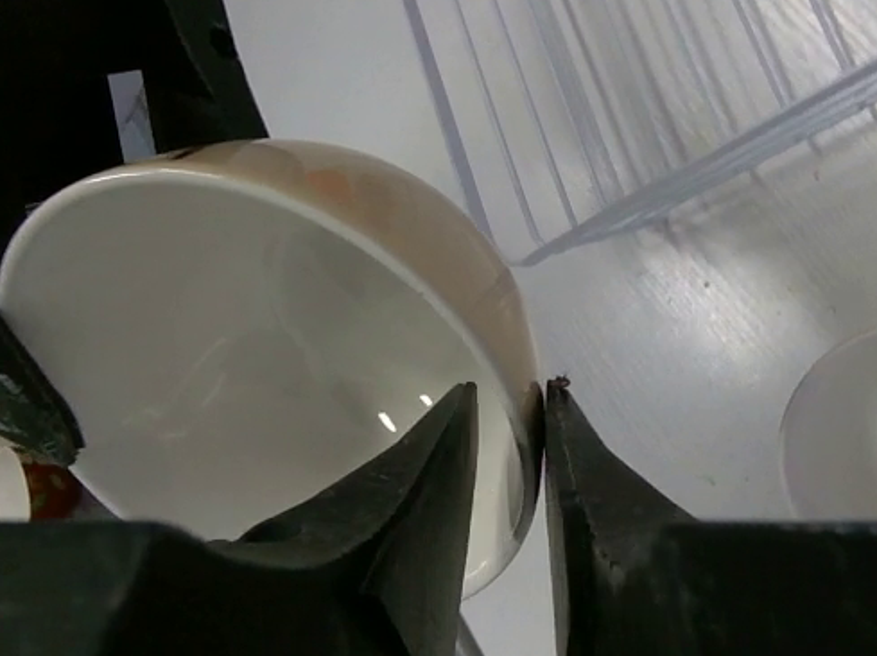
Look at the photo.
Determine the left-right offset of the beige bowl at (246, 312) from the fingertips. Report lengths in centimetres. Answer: Just about 7.2cm to the left.
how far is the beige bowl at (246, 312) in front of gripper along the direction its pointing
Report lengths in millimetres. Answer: 39mm more.
